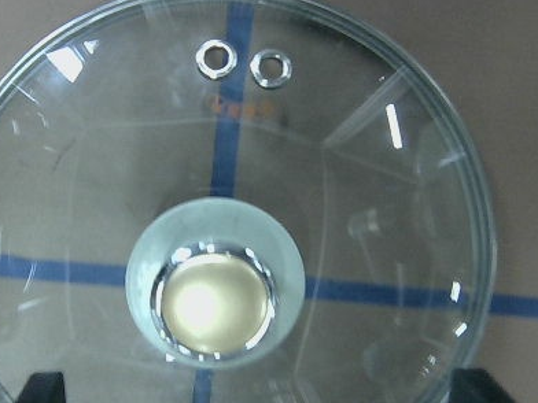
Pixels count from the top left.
<question>How far off is the lid from the fingertips in each gripper direction?
[A] left: 11mm, down: 29mm and forward: 89mm
[B] left: 11mm, up: 29mm and forward: 89mm</question>
<answer>B</answer>
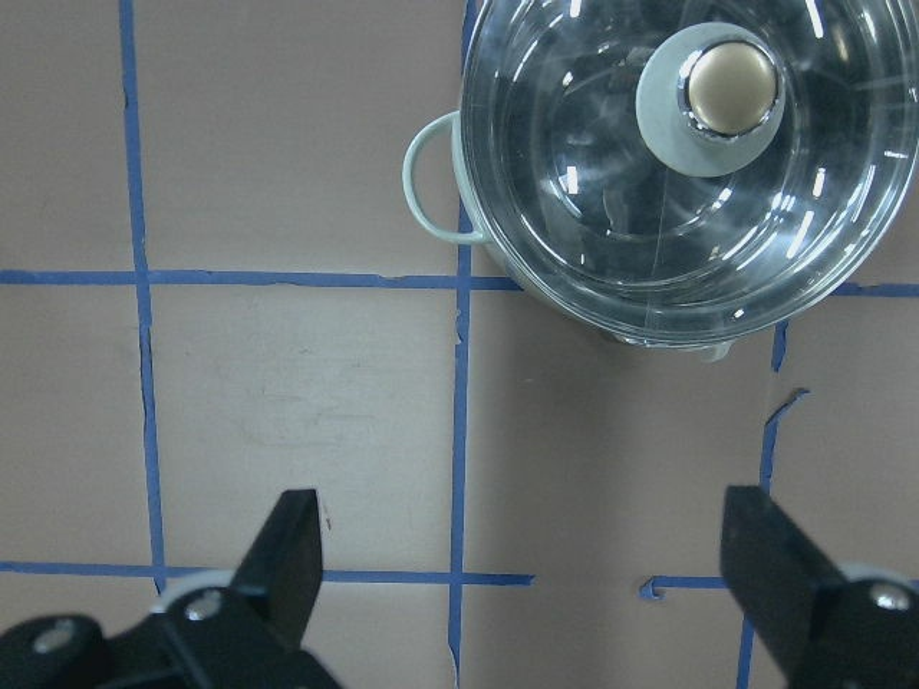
<question>How far off is the lid from the fingertips in each gripper direction?
[A] right: 86mm, down: 87mm and forward: 181mm
[B] right: 86mm, up: 87mm and forward: 181mm
[C] left: 86mm, up: 87mm and forward: 181mm
[D] left: 86mm, down: 87mm and forward: 181mm</question>
<answer>B</answer>
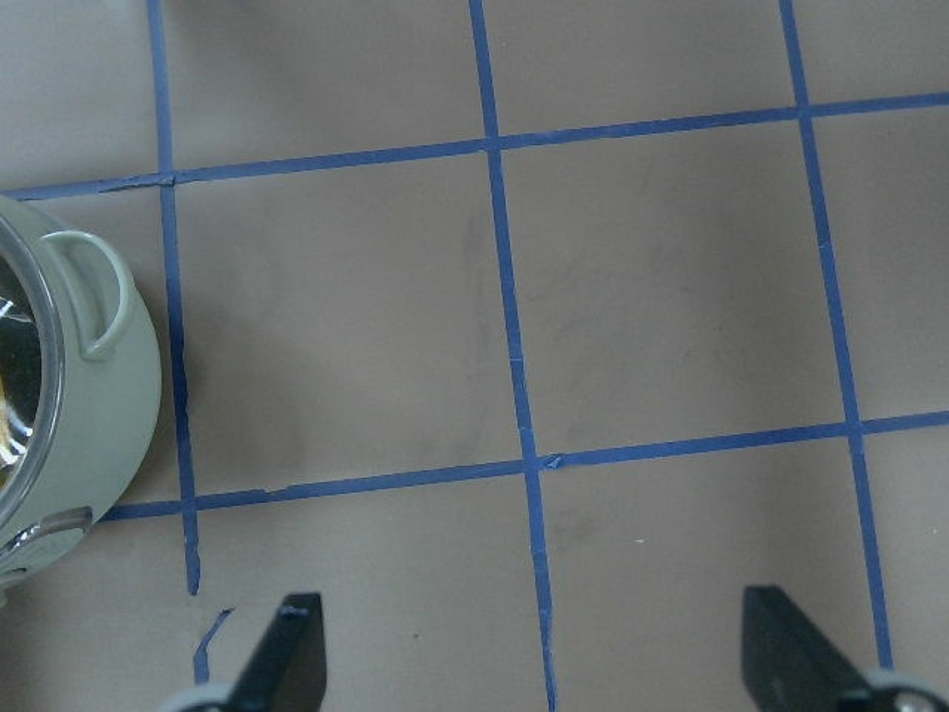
<question>How far off is the pot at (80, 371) from the fingertips in each gripper direction?
[A] right: 228mm, up: 29mm and forward: 212mm
[B] right: 228mm, down: 29mm and forward: 212mm
[C] left: 228mm, up: 29mm and forward: 212mm
[D] left: 228mm, down: 29mm and forward: 212mm</question>
<answer>C</answer>
